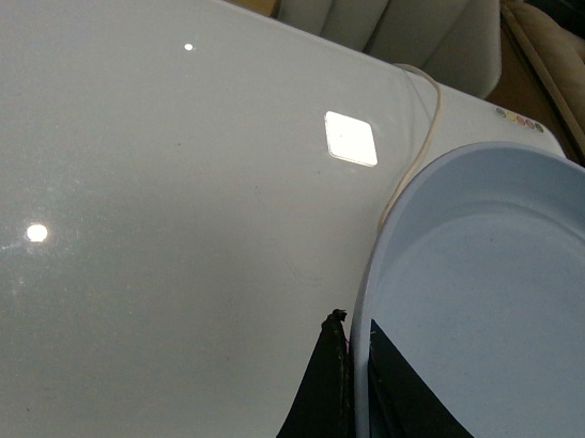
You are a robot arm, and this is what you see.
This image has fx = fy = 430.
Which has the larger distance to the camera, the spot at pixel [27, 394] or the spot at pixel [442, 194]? spot at pixel [27, 394]
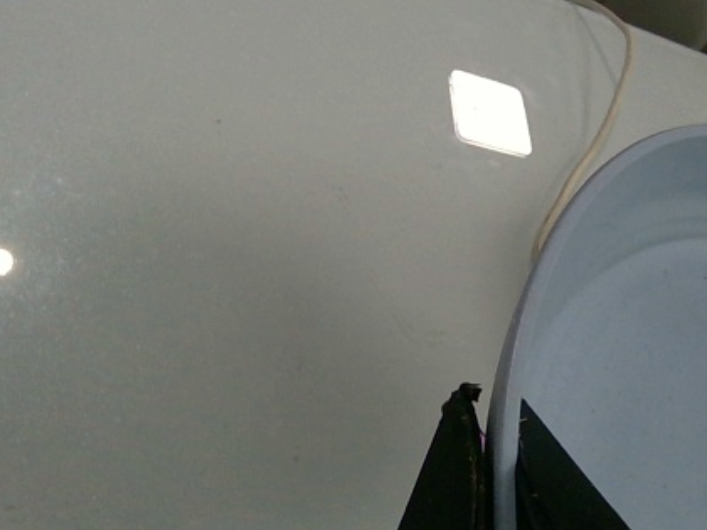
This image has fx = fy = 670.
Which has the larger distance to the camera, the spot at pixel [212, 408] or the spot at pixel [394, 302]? spot at pixel [394, 302]
